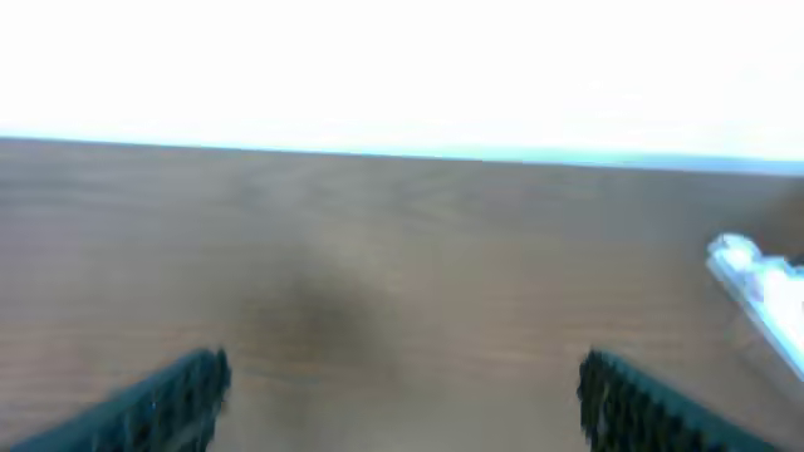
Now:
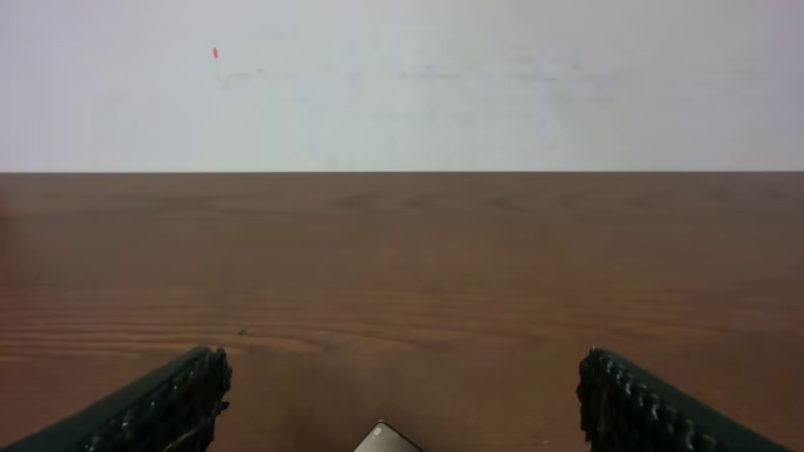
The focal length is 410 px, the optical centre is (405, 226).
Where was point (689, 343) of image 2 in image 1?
[523, 371]
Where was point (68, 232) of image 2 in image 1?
out of view
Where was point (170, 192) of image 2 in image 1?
[16, 155]
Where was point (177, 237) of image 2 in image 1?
[32, 234]
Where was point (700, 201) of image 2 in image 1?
[584, 194]
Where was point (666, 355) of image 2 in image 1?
[502, 385]
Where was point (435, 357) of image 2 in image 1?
[305, 395]
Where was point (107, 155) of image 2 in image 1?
out of view
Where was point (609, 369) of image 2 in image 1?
on the gripper
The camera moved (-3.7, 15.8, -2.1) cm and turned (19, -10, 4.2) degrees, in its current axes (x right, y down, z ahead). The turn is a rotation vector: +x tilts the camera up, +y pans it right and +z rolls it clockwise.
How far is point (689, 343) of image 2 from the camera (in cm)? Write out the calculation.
Same point in image 1: (523, 371)
Lens distortion: small
Corrected for the turn = (523, 371) rotated by (-19, 10, -4.2) degrees = (661, 558)
Parallax in y = 558 − 343 = 215 px
Pixels from centre = 558 − 226 = 332 px
Depth = (focal length × move down − pixels from centre × move ahead) / parallax = (410 × 15.8 − 332 × (-2.1)) / 215 = (6478 − (-697.2)) / 215 = 7175.2 / 215 = 33.4 cm
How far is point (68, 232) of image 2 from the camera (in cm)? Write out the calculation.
Same point in image 1: out of view, so can't triangulate
Depth ≈ 44.6 cm
